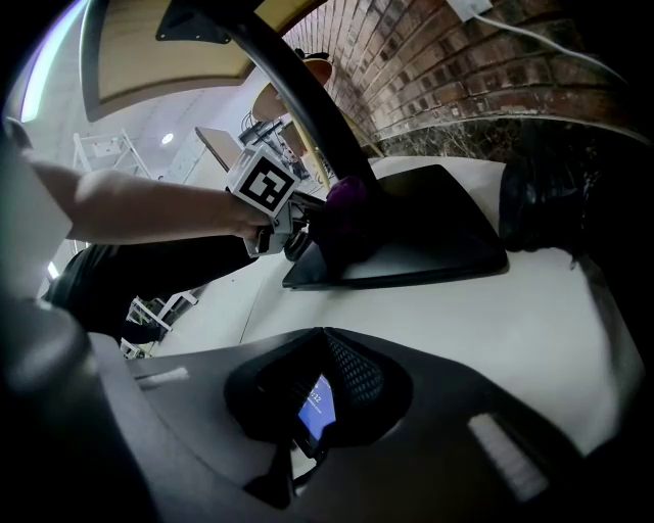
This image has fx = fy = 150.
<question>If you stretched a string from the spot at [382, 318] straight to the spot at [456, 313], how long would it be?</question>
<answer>9.0 cm.</answer>
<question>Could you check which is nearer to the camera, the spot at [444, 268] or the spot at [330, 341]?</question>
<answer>The spot at [330, 341].</answer>
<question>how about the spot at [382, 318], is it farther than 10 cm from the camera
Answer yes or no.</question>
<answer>Yes.</answer>
